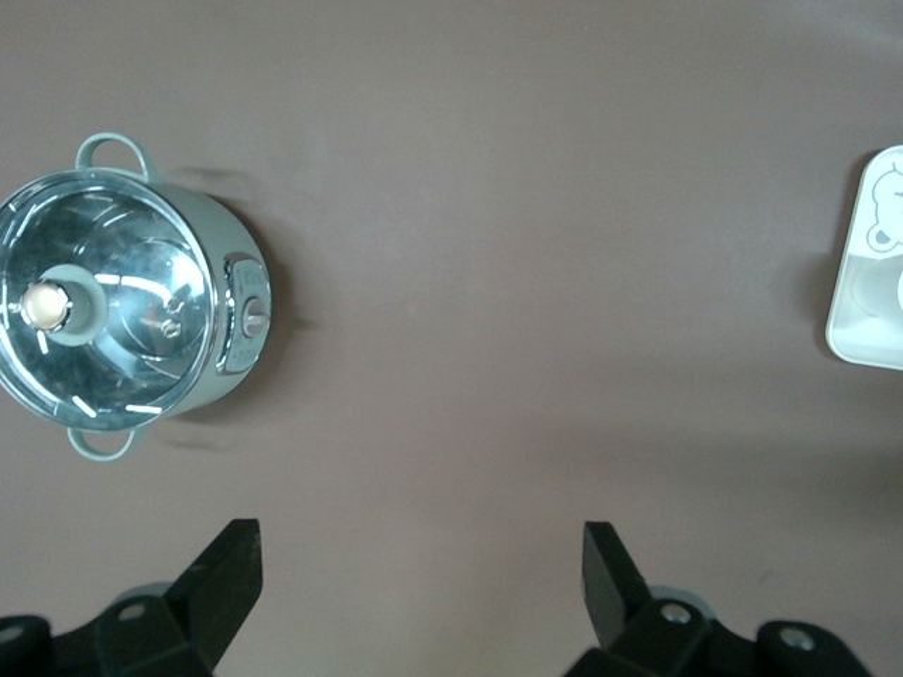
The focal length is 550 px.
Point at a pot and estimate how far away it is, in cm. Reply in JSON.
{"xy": [136, 302], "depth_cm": 57.9}
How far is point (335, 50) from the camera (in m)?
0.587
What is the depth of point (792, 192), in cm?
56.4
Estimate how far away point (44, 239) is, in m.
0.517
